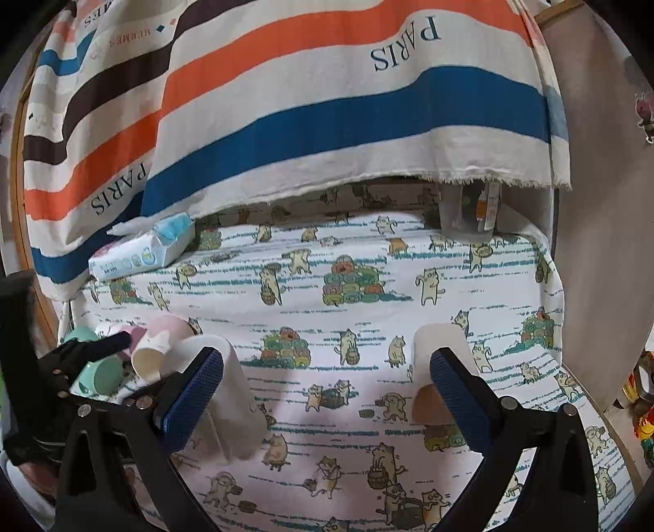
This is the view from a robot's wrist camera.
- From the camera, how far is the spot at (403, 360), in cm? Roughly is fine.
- Close to 31 centimetres.
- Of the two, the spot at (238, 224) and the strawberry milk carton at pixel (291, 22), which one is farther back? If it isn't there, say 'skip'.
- skip
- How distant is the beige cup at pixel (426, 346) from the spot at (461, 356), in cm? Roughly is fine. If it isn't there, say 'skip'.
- ~4 centimetres
